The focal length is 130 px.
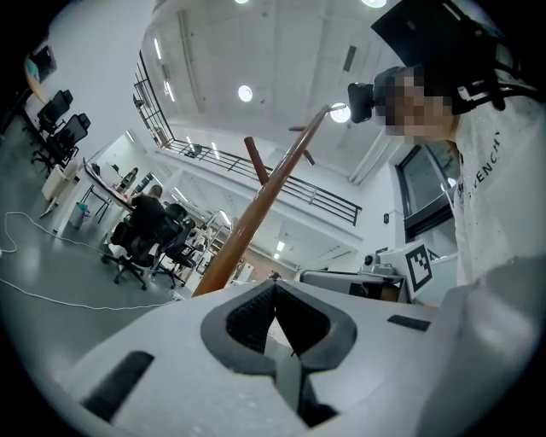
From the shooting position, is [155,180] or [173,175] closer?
[173,175]

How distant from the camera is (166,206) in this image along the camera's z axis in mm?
1299

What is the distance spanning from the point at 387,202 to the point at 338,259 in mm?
2150

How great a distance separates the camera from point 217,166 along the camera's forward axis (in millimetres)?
3626

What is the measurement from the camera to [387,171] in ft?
8.63

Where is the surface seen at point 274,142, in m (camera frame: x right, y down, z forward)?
(0.024, -3.156, 4.972)

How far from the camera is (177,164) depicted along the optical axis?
3.78m

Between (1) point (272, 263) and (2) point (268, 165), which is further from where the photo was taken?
(1) point (272, 263)

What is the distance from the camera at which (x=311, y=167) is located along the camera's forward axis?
4.39 metres

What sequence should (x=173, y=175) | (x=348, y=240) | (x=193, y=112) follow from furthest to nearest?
(x=193, y=112) → (x=173, y=175) → (x=348, y=240)

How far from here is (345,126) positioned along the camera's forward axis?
11.215 ft

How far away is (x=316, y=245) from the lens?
4.15 meters

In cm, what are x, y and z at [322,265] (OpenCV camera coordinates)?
(185.6, 185.0, 451.2)

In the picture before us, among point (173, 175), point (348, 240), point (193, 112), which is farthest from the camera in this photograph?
point (193, 112)

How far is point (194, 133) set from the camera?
589.7 centimetres

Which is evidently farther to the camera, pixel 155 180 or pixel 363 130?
pixel 155 180

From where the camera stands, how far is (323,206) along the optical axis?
3498 millimetres

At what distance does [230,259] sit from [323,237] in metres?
3.34

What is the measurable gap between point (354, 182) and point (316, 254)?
3060 mm

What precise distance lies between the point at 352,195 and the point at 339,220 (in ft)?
4.63

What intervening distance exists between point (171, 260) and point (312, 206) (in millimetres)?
3448

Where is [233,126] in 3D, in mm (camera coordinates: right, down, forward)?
(-1873, -4197, 5122)

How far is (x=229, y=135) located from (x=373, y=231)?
6577 millimetres
